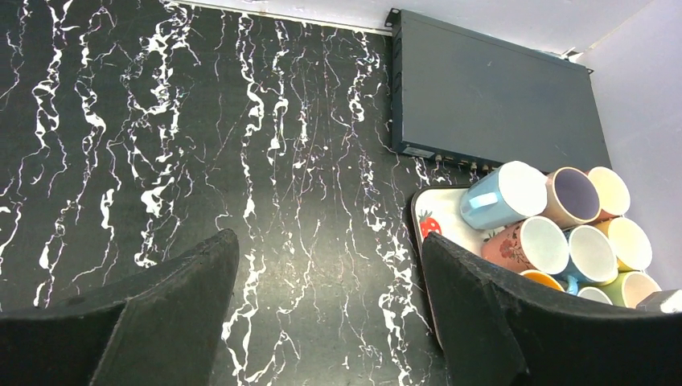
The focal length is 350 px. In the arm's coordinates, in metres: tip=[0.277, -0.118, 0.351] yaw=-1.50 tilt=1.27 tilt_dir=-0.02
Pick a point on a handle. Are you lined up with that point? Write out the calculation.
Handle: at (484, 200)
Going straight down, the gripper lands at: (257, 303)
Error right in the picture ≈ 0.301 m
Error up in the picture ≈ 0.141 m
Picture right, in the arm's axes = (cos(yaw), sin(yaw)) = (cos(-1.50), sin(-1.50)) = (0.071, -0.997)
Picture up, in the arm's axes = (-sin(yaw), cos(yaw)) = (0.997, 0.071)
Move = error right * picture right + error up * picture up = 0.301 * (0.071, -0.997) + 0.141 * (0.997, 0.071) = (0.162, -0.290) m
Goal = tip + move = (0.277, -0.118) + (0.162, -0.290) = (0.439, -0.408) m
Distance to move = sqrt(0.162^2 + (-0.290)^2) = 0.332 m
Lined up (within 0.02 m)? 0.332 >= 0.02, so no
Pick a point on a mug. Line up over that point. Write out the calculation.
Mug: at (505, 199)
Going straight down, the gripper lands at: (257, 303)
Error right in the picture ≈ 0.308 m
Error up in the picture ≈ 0.134 m
Picture right, in the arm's axes = (cos(yaw), sin(yaw)) = (cos(-1.50), sin(-1.50)) = (0.071, -0.997)
Picture up, in the arm's axes = (-sin(yaw), cos(yaw)) = (0.997, 0.071)
Move = error right * picture right + error up * picture up = 0.308 * (0.071, -0.997) + 0.134 * (0.997, 0.071) = (0.155, -0.298) m
Goal = tip + move = (0.277, -0.118) + (0.155, -0.298) = (0.432, -0.416) m
Distance to move = sqrt(0.155^2 + (-0.298)^2) = 0.336 m
Lined up already (within 0.02 m)? 0.336 >= 0.02, so no
